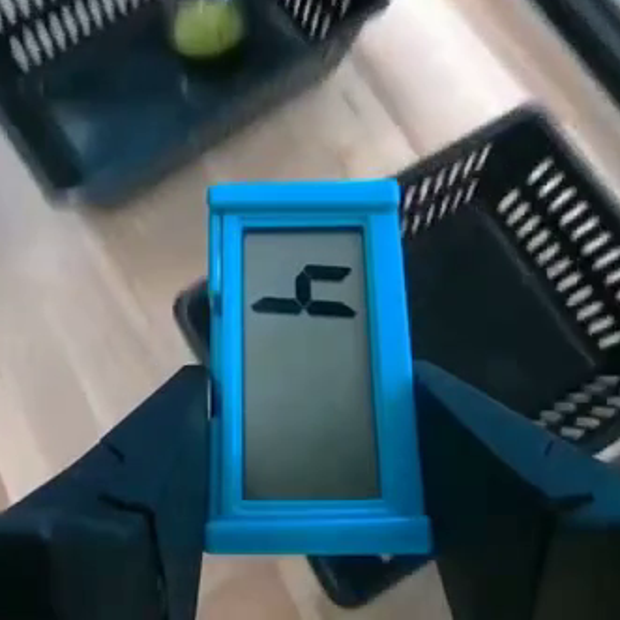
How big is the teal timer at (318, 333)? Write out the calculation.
Physical size ≈ 6.1 cm
Edge pixels: (318, 182), (318, 553)
Size in the image = 553 - 182 = 371 px
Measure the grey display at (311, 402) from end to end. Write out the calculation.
Physical size ≈ 4.5 cm
Edge pixels: (311, 231), (311, 499)
Size in the image = 499 - 231 = 268 px
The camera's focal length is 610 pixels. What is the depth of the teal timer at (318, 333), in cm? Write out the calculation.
Distance from the camera = focal length * physical size / size in the image = 610 * 6.1 / 371 = 10.0 cm
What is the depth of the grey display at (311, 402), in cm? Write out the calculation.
Distance from the camera = focal length * physical size / size in the image = 610 * 4.5 / 268 = 10.2 cm
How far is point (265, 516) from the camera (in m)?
0.09
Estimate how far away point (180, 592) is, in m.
0.07
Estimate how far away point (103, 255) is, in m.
0.27
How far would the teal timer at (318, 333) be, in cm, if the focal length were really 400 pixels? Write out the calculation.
Distance from the camera = focal length * physical size / size in the image = 400 * 6.1 / 371 = 6.6 cm
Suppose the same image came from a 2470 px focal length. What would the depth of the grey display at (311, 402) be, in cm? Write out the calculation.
Distance from the camera = focal length * physical size / size in the image = 2470 * 4.5 / 268 = 41.5 cm
